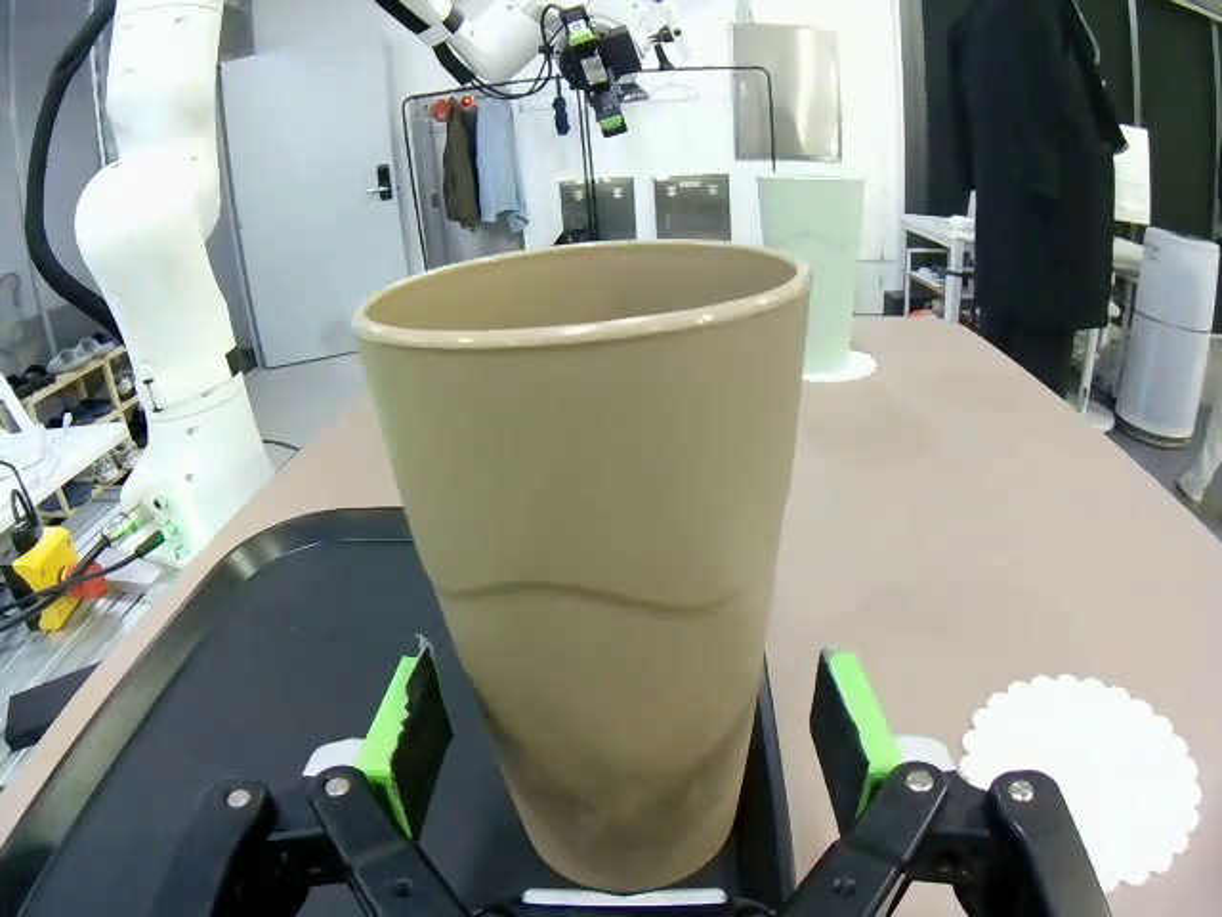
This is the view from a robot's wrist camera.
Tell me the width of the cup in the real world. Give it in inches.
2.7 inches.
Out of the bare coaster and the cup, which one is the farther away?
The bare coaster.
